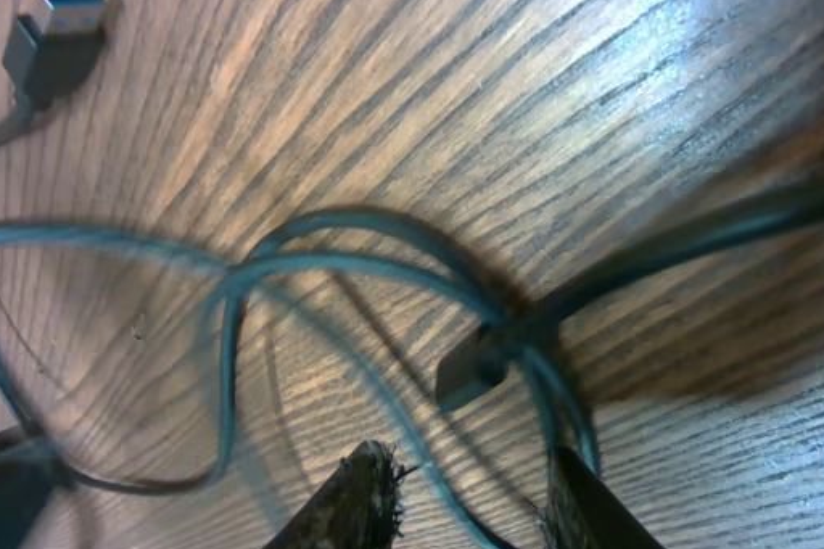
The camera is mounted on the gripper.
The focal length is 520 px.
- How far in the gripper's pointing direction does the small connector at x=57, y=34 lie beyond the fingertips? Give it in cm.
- 6.6 cm.
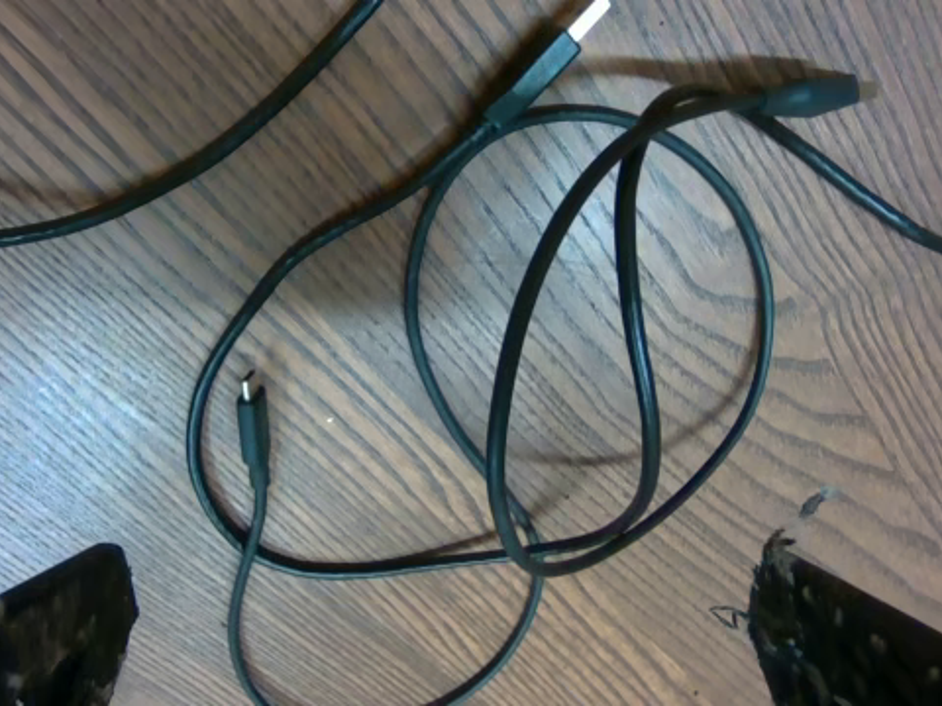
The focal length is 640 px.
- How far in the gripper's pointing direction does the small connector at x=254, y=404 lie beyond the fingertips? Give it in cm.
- 10.2 cm.
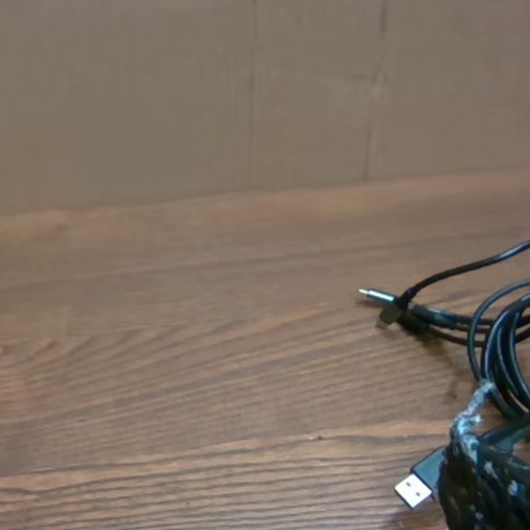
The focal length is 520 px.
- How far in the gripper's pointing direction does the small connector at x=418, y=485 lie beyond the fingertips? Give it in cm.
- 10.2 cm.
